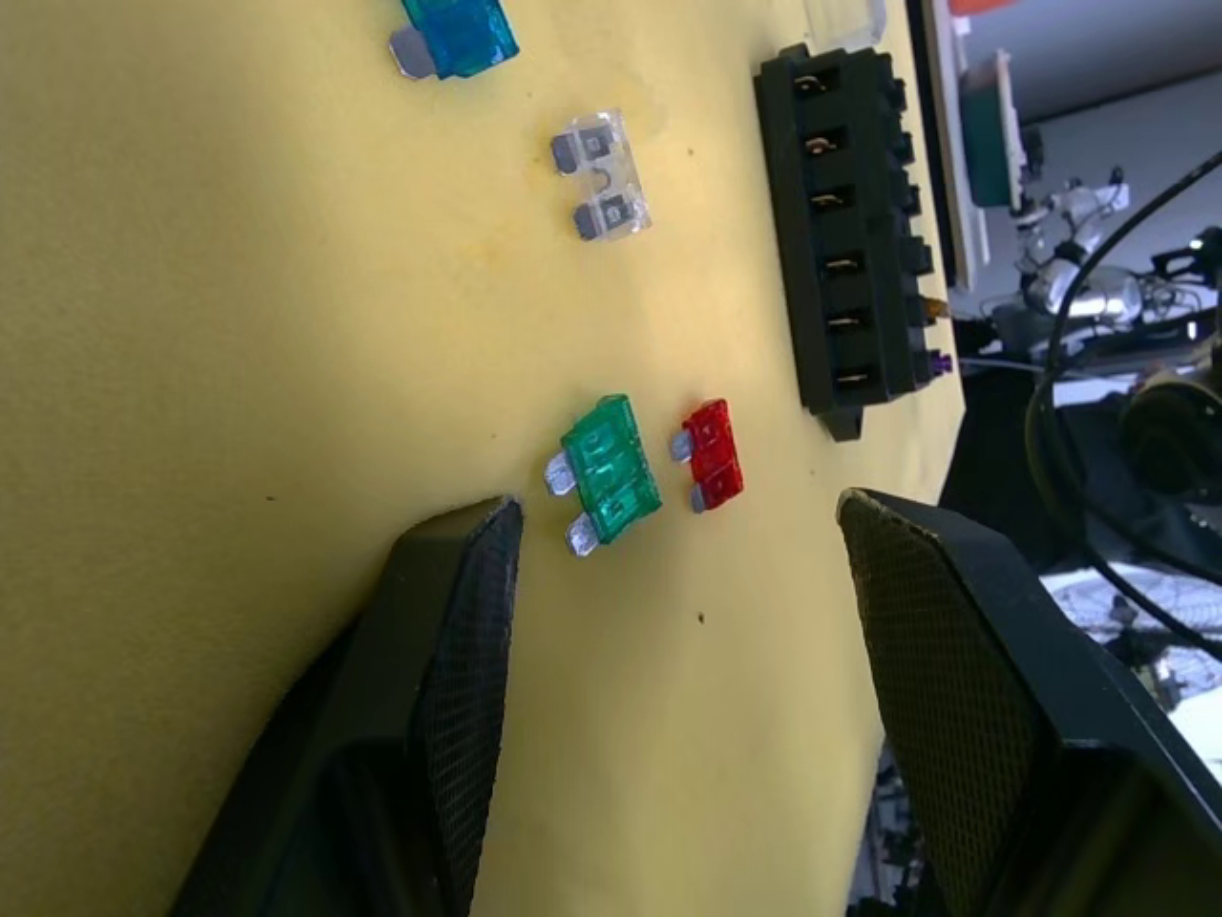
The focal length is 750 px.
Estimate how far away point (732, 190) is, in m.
0.170
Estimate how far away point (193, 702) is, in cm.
6.1
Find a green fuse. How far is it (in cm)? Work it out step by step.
Position in the image: (611, 469)
Edge pixels: (579, 420), (620, 534)
Span in the image = √((620 − 579)² + (534 − 420)²) = 121 px
Actual span ≈ 1.7 cm
Distance = focal length × actual span / span in the image = 750 × 1.7 / 121 = 10.5 cm
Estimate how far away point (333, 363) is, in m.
0.073
